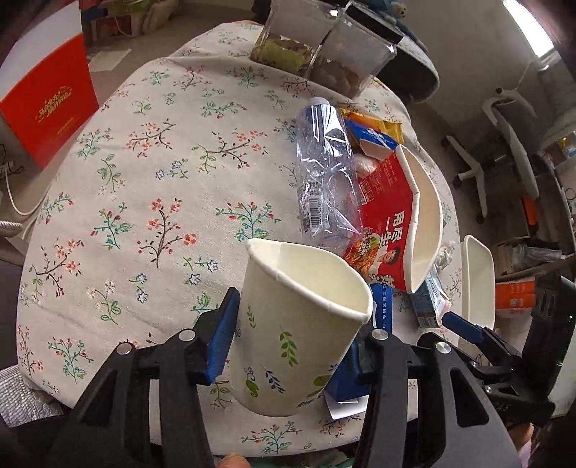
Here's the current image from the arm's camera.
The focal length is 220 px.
Estimate the camera's range to the crushed plastic bottle near (324,173).
19.4 centimetres
Estimate the camera's range to the spot at (115,283).
14.4 centimetres
Estimate the camera's range to the cup near (299,331).
7.2 centimetres
Estimate the camera's range to the table near (144,180).
17.4 centimetres
Estimate the camera's range to the spot at (184,110).
20.7 centimetres
Estimate the camera's range to the spot at (410,178).
17.5 centimetres
which is deeper the spot at (240,421) or the spot at (140,90)
the spot at (140,90)
